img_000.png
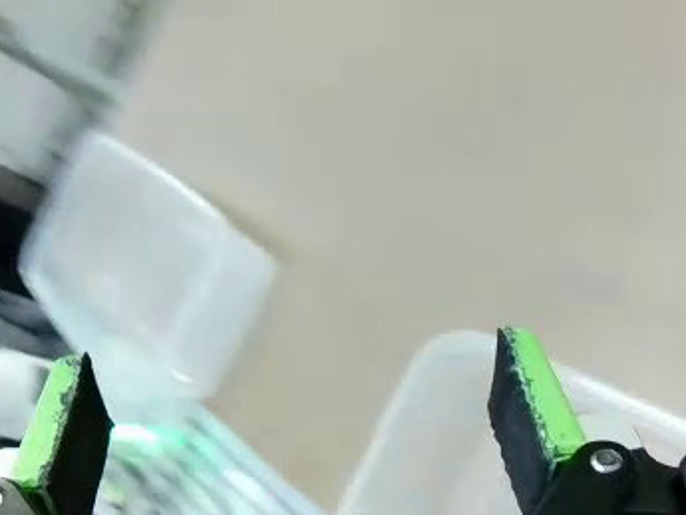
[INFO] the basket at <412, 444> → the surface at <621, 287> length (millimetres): 189
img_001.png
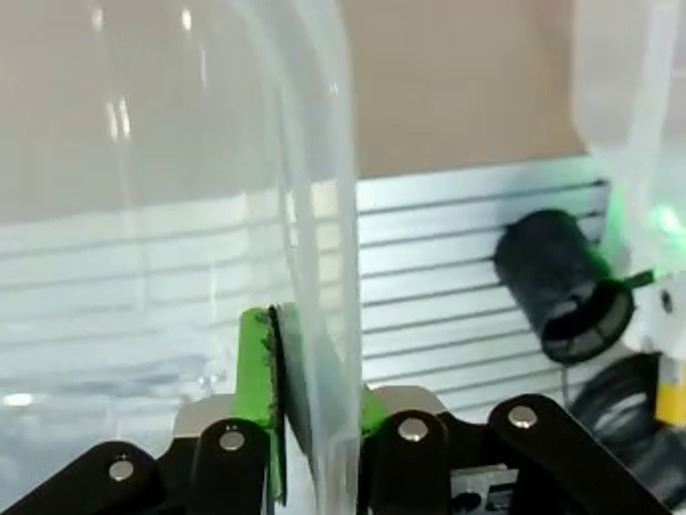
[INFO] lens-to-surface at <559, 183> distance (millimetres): 580
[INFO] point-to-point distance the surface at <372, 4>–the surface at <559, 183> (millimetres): 326
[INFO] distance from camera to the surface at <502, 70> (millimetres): 337
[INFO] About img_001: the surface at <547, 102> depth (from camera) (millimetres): 353
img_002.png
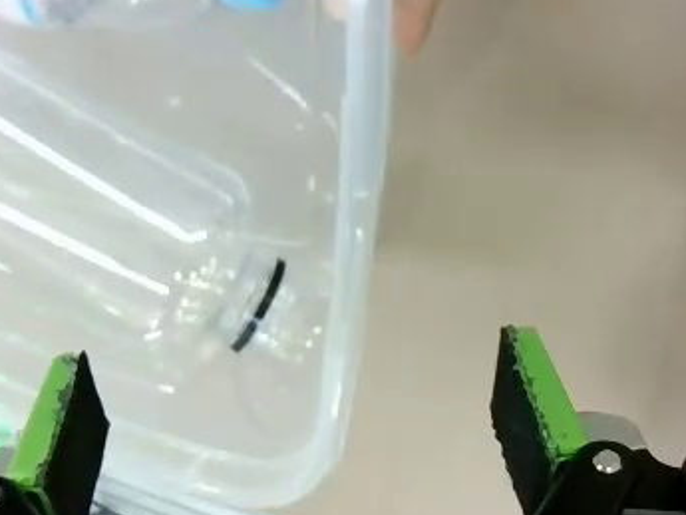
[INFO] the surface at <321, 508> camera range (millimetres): 532
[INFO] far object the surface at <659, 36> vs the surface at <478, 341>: surface at <478, 341>
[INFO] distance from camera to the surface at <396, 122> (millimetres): 384
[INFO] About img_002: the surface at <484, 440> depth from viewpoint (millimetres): 458
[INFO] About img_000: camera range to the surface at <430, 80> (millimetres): 675
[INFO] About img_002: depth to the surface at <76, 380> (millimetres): 128
